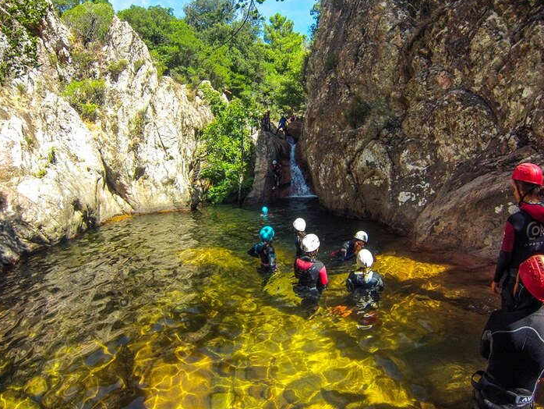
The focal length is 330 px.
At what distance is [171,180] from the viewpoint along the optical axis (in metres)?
22.0

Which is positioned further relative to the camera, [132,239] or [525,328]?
[132,239]

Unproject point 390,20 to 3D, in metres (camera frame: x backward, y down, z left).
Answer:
(-13.15, -7.29, -4.69)

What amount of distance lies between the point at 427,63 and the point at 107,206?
1723 cm

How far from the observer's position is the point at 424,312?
6123mm

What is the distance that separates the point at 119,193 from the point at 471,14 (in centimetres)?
1937

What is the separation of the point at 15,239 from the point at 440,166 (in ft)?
50.3

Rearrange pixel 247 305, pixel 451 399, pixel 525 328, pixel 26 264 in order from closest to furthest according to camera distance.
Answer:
pixel 525 328 → pixel 451 399 → pixel 247 305 → pixel 26 264

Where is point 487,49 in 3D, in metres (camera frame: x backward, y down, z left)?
(-9.87, -4.61, -6.42)

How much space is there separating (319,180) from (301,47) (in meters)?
35.2

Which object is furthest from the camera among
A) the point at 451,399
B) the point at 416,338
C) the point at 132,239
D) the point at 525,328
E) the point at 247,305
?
the point at 132,239

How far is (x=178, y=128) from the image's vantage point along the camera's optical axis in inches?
941

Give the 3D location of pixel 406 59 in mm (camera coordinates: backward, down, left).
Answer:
(-12467, -5446, -5061)

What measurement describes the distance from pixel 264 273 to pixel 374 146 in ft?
25.0

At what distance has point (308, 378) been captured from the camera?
472 cm

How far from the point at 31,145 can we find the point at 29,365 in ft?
41.9

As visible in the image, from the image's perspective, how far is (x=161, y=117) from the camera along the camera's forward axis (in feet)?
74.9

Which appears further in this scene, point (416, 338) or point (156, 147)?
point (156, 147)

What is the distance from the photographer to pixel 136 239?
45.1 feet

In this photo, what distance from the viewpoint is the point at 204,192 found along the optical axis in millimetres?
24078

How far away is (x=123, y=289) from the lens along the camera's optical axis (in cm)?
835

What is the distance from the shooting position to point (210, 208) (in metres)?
21.9

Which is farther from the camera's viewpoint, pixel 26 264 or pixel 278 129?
pixel 278 129
